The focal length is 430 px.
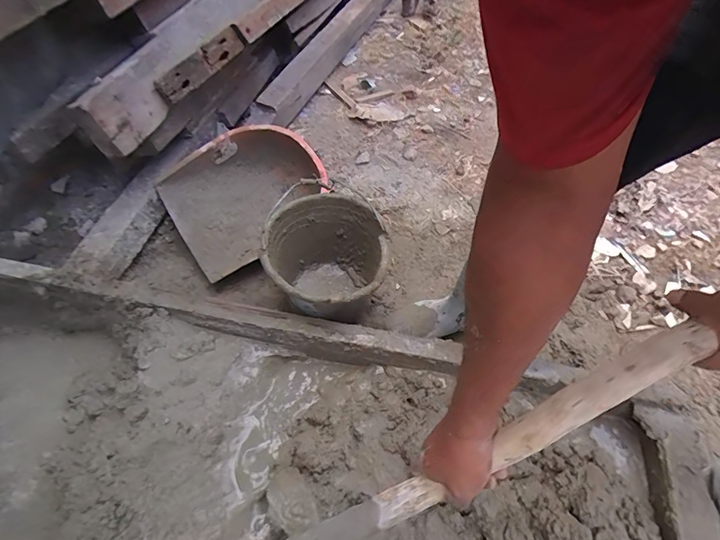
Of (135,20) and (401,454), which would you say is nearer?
(401,454)

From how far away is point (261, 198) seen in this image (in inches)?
49.11

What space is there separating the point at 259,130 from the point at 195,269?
0.442 m

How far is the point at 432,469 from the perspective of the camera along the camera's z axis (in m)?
0.454

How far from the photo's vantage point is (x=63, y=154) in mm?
1243

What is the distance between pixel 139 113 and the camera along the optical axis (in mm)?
1098

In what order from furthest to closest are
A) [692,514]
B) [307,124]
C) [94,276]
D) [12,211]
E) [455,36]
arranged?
[455,36] > [307,124] > [12,211] > [94,276] > [692,514]

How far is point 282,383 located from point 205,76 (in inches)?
35.37

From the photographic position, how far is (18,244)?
1.133 meters

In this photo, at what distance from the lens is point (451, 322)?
37.49 inches

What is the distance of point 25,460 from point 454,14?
8.117 feet

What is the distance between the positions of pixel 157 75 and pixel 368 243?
0.714m

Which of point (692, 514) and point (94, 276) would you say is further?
point (94, 276)

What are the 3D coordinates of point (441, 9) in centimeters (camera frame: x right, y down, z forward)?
(41.6, -133.8, 218.4)

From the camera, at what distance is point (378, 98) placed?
1659 mm

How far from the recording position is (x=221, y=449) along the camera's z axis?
800mm

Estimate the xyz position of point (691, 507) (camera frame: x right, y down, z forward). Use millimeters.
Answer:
(540, 387, 693)

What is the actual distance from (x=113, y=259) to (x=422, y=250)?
79.8 centimetres

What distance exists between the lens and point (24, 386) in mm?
940

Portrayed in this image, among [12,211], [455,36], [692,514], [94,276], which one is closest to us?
[692,514]

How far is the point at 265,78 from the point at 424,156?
0.731 metres

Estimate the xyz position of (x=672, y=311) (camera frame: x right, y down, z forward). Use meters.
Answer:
(0.791, 0.104, 1.077)

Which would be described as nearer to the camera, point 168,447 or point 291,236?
point 168,447
